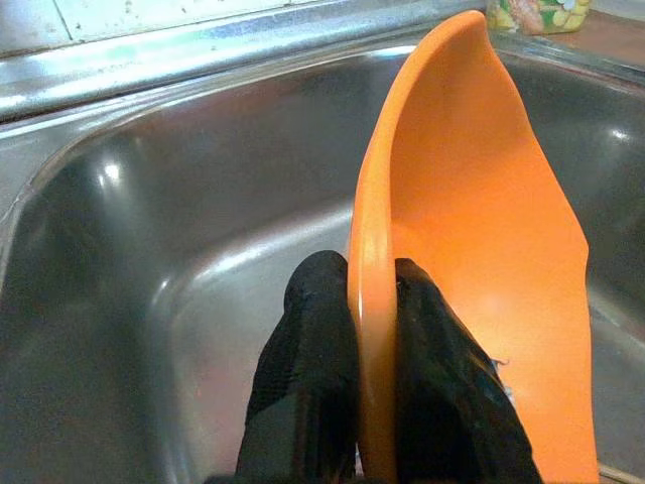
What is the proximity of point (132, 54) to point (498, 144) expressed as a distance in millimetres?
290

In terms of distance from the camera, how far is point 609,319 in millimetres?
307

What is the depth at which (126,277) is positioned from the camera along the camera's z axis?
0.268 meters

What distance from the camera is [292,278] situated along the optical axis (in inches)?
3.31

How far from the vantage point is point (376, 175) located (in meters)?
0.078

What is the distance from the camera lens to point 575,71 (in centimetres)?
27.9

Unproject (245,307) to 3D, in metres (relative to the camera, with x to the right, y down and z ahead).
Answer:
(-0.067, 0.051, 0.332)

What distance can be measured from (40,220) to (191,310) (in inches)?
5.31

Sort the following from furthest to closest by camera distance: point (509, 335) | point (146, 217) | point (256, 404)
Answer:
point (146, 217), point (509, 335), point (256, 404)

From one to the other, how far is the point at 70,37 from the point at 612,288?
45.3cm

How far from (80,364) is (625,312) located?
13.91 inches

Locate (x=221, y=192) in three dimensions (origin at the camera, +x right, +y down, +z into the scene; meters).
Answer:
(-0.084, -0.042, 0.319)

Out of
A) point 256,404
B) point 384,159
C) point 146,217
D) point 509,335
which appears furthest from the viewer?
point 146,217

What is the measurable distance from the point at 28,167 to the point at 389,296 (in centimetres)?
25.5

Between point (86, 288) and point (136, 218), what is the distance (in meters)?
0.068

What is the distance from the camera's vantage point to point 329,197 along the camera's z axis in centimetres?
37.0

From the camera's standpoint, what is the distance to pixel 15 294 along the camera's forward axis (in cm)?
16.7

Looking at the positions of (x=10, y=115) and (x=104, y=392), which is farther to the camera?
(x=10, y=115)

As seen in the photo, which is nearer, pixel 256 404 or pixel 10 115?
pixel 256 404

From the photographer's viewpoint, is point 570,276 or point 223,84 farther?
point 223,84

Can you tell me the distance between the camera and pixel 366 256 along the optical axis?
7.2 centimetres

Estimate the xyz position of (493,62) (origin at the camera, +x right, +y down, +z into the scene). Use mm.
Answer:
(54, -59, 130)

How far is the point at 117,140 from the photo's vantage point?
0.852ft
